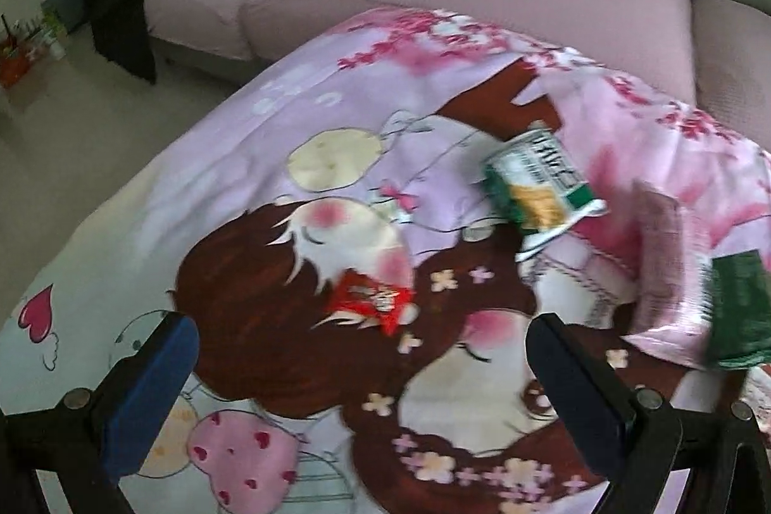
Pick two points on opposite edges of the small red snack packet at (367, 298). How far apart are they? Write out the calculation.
True span: about 4.0 cm
Edges: (336, 286), (402, 313)
Span in the image = sqrt((402 - 336)^2 + (313 - 286)^2) = 71 px
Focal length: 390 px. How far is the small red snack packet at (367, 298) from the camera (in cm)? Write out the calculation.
Depth = focal length * true span / span in the image = 390 * 4.0 / 71 = 22.0 cm
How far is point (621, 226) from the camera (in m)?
0.20
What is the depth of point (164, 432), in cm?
17.3
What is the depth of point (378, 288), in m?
0.20
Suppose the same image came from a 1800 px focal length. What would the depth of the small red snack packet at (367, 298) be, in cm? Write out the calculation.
Depth = focal length * true span / span in the image = 1800 * 4.0 / 71 = 101.4 cm
